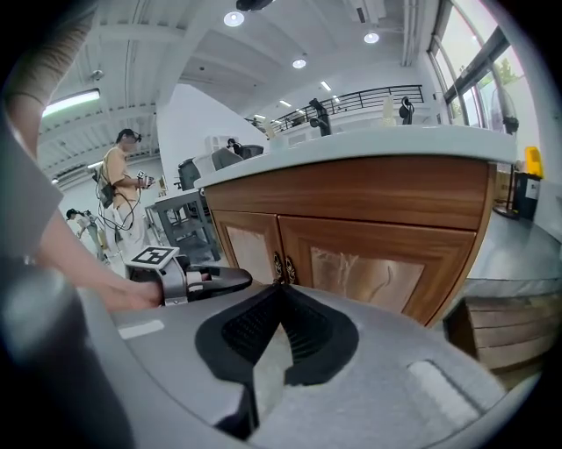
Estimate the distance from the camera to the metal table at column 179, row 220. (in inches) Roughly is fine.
around 51 inches
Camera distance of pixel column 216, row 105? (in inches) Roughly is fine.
around 119 inches
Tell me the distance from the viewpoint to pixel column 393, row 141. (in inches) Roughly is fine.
around 3 inches
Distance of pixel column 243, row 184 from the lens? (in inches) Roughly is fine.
around 10 inches
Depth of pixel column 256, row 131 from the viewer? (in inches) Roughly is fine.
around 173 inches
